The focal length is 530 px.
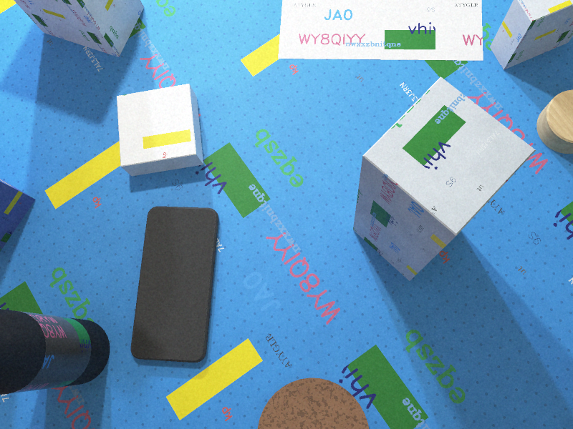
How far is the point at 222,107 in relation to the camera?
55.7 cm

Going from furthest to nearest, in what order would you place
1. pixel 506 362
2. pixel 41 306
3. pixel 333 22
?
pixel 333 22 > pixel 41 306 > pixel 506 362

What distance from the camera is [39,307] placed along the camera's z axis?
1.709 feet

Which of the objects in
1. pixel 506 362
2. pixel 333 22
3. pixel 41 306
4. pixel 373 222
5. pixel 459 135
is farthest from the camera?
pixel 333 22

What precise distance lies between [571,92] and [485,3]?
0.449 feet

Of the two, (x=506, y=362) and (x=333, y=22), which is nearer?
(x=506, y=362)

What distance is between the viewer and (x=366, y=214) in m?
0.424

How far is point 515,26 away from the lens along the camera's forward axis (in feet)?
1.593

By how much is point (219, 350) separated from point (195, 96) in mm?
259

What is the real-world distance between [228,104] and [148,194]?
12.5 cm

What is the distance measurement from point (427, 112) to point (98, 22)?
365mm

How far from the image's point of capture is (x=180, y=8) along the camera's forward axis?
591 millimetres

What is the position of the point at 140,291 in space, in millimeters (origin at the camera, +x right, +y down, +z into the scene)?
(-139, 73, 507)

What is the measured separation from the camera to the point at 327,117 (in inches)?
21.38

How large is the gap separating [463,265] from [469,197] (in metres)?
0.206

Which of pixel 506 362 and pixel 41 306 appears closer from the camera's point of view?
pixel 506 362

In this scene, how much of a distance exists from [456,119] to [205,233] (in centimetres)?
27.7

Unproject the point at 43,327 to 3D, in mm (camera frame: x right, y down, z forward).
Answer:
(-182, 85, 400)

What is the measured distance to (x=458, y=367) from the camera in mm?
472

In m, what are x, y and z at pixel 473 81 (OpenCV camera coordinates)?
(0.189, -0.135, 0.538)

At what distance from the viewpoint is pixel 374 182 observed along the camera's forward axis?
0.340 metres

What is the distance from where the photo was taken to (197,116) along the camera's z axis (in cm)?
54.8

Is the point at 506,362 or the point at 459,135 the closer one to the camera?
the point at 459,135
